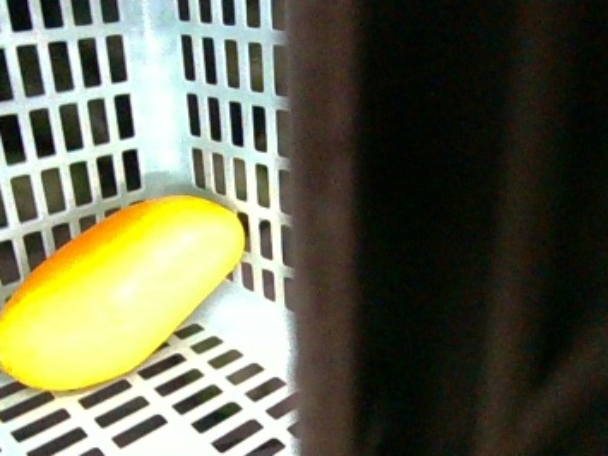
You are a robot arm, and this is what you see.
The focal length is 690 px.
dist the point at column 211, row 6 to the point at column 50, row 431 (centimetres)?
About 18.5 centimetres
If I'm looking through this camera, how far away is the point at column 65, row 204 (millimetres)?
About 321 millimetres
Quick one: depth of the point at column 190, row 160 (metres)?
About 0.343 metres
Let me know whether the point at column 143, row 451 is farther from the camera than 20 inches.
No
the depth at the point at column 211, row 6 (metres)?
About 0.294 metres
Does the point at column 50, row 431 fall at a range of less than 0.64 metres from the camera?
Yes
